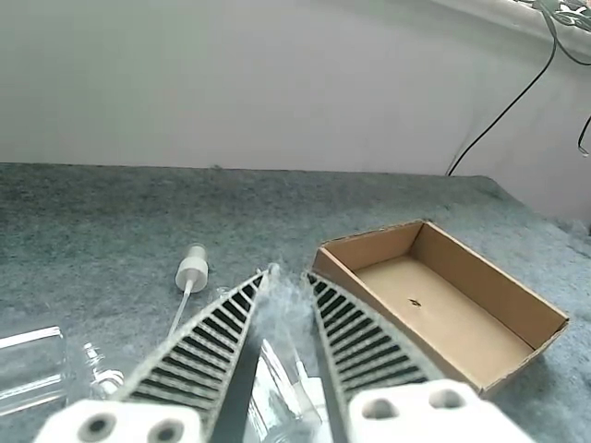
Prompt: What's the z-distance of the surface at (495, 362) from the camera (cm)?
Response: 33.4 cm

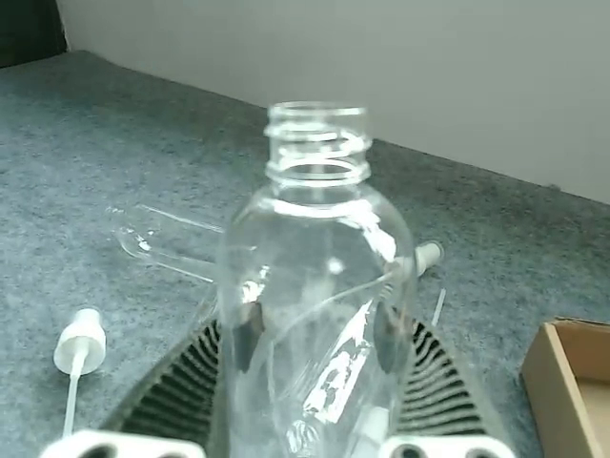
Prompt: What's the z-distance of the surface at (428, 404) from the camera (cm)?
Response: 9.1 cm

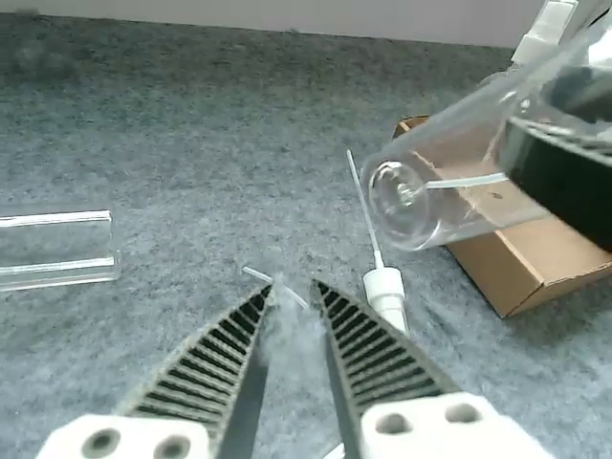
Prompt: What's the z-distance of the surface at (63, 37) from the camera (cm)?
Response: 36.5 cm

